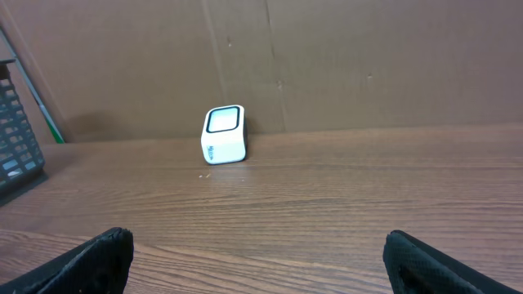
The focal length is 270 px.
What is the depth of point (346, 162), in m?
0.478
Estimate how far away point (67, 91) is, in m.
0.830
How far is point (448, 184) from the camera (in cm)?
37.6
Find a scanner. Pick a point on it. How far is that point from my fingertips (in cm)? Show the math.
Where the fingertips would meet: pixel (258, 243), depth ≈ 9.5 cm
Scanner: pixel (224, 134), depth ≈ 54.4 cm
Forward = object depth - fingertip depth = 54.4 - 9.5 = 44.9 cm
Right of the fingertips ≈ -7.1 cm
Down from the fingertips ≈ -5.8 cm
Total distance = √(forward² + right² + down²) = √(44.9² + (-7.1)² + (-5.8)²) = 45.8 cm
